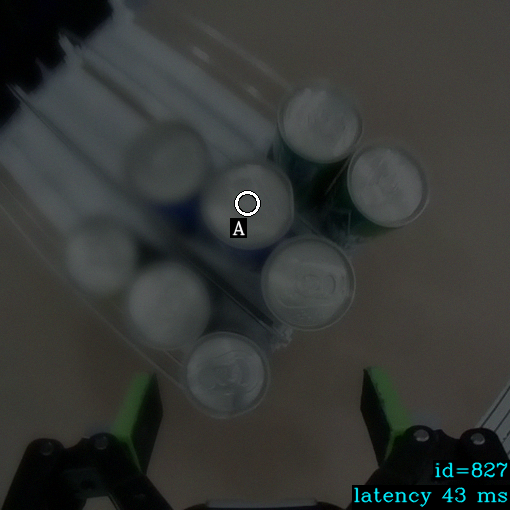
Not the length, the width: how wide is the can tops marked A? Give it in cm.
roughly 5.1 centimeters
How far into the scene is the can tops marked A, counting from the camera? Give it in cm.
roughly 20.9 centimeters
